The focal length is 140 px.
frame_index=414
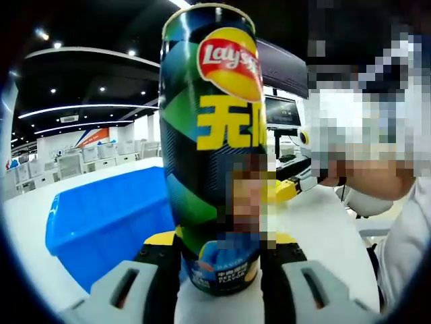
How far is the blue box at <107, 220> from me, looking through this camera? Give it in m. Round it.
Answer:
0.07 metres.
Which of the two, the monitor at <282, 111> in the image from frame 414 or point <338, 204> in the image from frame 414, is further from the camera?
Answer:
The monitor at <282, 111> in the image from frame 414.
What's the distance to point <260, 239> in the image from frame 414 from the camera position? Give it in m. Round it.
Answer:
0.08 metres.
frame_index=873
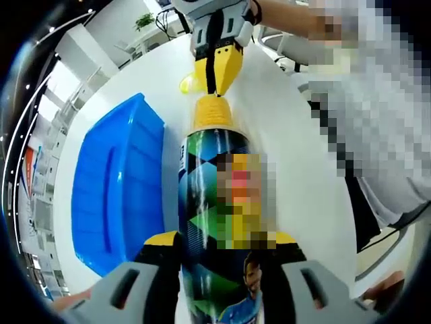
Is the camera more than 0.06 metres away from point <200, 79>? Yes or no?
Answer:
Yes.
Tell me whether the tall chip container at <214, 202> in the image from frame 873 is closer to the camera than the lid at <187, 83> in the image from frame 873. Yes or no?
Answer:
Yes.
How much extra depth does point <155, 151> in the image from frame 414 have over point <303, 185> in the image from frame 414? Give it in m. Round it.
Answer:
2.43 metres.
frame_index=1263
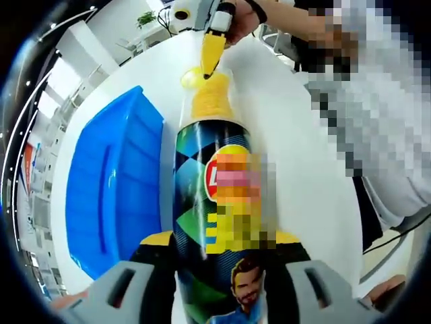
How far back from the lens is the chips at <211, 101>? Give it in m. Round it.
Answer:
0.12 metres.
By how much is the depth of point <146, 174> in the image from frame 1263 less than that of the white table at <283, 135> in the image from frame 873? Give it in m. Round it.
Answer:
0.02 metres.
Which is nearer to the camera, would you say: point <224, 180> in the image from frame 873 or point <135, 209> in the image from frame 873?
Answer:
Point <224, 180> in the image from frame 873.
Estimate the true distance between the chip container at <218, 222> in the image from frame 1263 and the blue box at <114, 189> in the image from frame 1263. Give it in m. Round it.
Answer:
0.09 metres.
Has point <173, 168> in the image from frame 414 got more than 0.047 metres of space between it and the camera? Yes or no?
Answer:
Yes.
